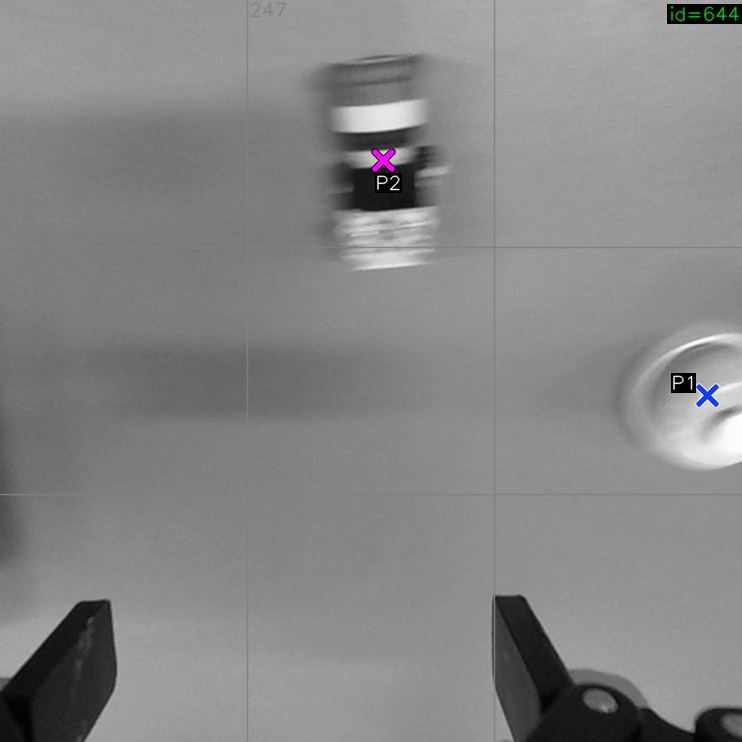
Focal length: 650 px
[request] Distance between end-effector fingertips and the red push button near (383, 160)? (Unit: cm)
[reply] 16.1
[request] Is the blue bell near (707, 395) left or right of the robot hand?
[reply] right
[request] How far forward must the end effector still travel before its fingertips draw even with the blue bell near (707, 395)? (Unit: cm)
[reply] 11.0
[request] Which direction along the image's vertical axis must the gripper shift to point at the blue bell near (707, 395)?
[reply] up
